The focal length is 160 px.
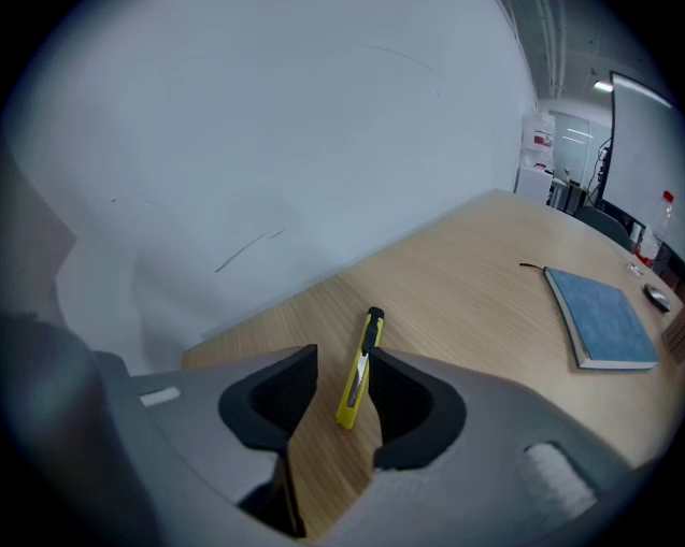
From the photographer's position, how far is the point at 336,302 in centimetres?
19.1

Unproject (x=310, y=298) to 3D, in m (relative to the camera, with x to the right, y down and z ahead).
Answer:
(-0.042, 0.032, 0.206)

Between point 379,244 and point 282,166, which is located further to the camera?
point 379,244

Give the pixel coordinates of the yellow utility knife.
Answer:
[360, 370]

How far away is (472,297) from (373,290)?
0.113 m

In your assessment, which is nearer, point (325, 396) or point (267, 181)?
point (325, 396)

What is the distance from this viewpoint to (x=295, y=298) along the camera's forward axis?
8.38 inches

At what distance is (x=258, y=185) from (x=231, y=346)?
19.1cm

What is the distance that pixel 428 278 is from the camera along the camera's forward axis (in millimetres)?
183

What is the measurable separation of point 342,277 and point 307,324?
3.10 inches

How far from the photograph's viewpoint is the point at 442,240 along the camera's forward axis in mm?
238

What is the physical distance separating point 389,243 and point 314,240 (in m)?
0.145

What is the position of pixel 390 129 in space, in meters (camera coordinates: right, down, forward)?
(0.069, -0.208, 0.183)

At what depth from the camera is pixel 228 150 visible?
0.116m

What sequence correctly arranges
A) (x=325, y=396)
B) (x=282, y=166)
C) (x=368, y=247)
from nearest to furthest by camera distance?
(x=325, y=396) < (x=282, y=166) < (x=368, y=247)

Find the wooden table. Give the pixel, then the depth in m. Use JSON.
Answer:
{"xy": [462, 278], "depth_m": 0.169}

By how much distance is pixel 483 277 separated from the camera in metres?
0.162

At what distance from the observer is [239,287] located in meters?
0.190

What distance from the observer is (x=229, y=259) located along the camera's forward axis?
169mm
